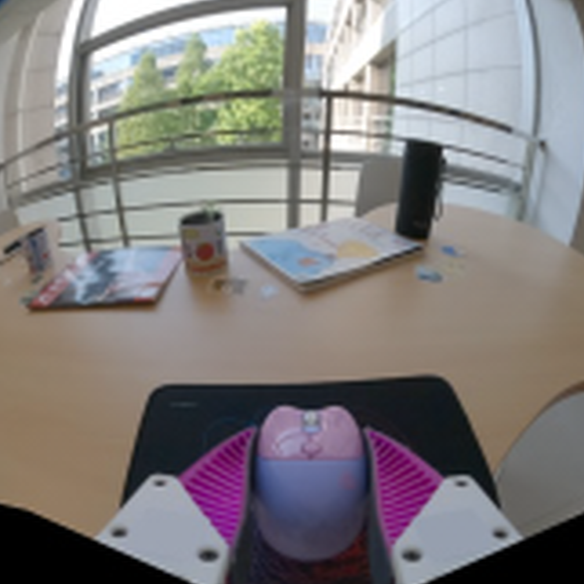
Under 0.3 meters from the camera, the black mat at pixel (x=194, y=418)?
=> yes
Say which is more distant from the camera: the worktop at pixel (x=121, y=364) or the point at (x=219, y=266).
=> the point at (x=219, y=266)
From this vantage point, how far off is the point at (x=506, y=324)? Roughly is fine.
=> 0.37 meters
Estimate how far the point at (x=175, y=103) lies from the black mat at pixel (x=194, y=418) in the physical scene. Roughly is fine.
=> 1.80 meters
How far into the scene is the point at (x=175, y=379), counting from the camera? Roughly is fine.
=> 0.30 meters
